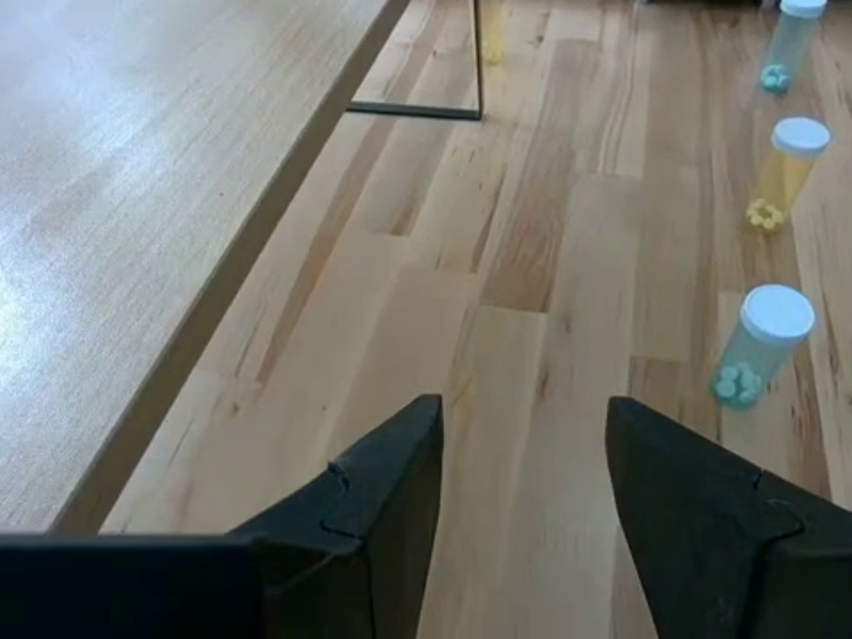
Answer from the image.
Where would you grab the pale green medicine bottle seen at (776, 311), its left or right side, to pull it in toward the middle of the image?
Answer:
left
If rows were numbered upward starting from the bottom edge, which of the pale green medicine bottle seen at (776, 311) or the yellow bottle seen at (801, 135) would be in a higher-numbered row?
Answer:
the yellow bottle
